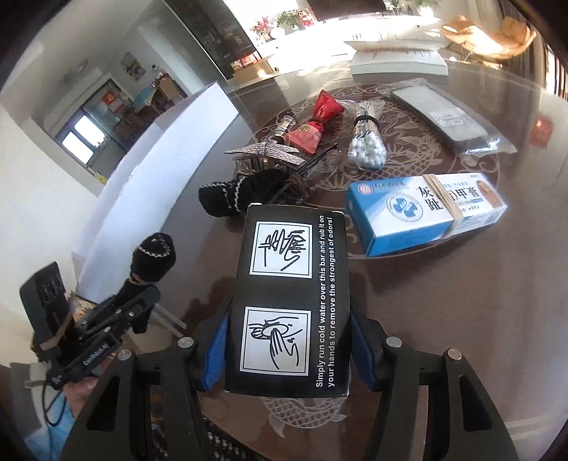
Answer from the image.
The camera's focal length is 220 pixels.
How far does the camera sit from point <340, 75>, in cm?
About 36.0 centimetres from the camera.
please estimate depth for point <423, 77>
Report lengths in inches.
Roughly 10.2 inches.
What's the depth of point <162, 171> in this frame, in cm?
Point <162, 171> sits about 32.3 centimetres away.
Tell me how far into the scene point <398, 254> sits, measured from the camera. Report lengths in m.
That's 0.164 metres.
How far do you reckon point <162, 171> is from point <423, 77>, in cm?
51.0 centimetres
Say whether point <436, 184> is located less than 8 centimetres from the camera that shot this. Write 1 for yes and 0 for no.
0
